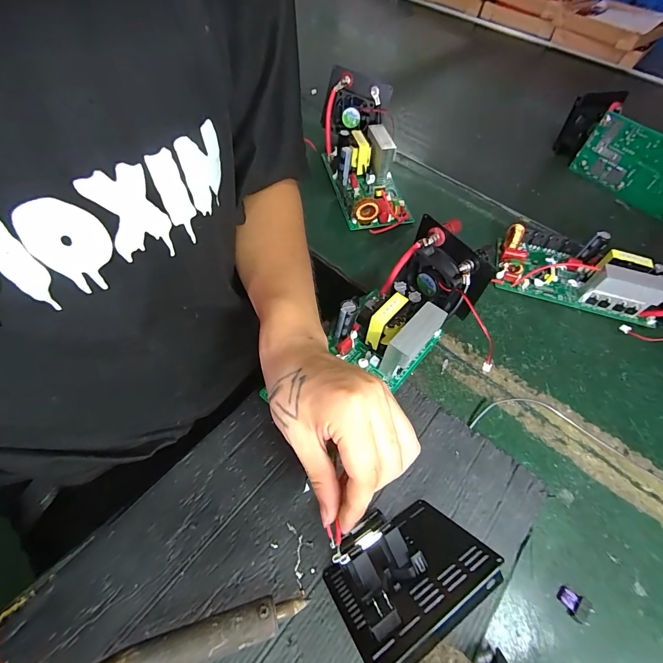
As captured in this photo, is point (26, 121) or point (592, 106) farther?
point (592, 106)

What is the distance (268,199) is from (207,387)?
7.48 inches

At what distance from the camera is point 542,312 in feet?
1.367

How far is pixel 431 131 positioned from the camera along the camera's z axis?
133.4cm

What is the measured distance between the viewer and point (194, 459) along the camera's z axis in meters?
0.299

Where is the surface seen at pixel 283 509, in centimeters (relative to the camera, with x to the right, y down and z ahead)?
(-3.9, 14.6, 28.4)

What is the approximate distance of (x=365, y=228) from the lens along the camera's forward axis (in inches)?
18.95

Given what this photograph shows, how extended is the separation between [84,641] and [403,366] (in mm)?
305

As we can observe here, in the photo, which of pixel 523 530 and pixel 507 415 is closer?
pixel 523 530

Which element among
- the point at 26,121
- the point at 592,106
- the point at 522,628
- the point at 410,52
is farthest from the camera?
the point at 410,52

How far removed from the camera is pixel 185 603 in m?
0.248

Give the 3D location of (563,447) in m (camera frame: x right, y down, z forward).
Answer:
(0.218, 0.110, 0.326)

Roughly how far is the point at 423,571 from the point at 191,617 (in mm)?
166

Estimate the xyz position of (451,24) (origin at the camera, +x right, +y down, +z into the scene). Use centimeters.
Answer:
(40.7, -104.2, 117.5)

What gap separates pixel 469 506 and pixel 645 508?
0.156 meters

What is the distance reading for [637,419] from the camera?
0.346 metres

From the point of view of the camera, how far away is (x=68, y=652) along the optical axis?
23.0 cm

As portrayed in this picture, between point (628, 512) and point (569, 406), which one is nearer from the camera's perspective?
point (628, 512)

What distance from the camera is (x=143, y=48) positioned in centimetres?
15.7

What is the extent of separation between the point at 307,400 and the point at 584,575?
0.262 metres

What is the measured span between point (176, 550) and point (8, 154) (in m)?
0.270

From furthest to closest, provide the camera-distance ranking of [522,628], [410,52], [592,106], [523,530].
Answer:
[410,52] > [592,106] > [523,530] > [522,628]

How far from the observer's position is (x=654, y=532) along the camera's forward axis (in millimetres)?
290
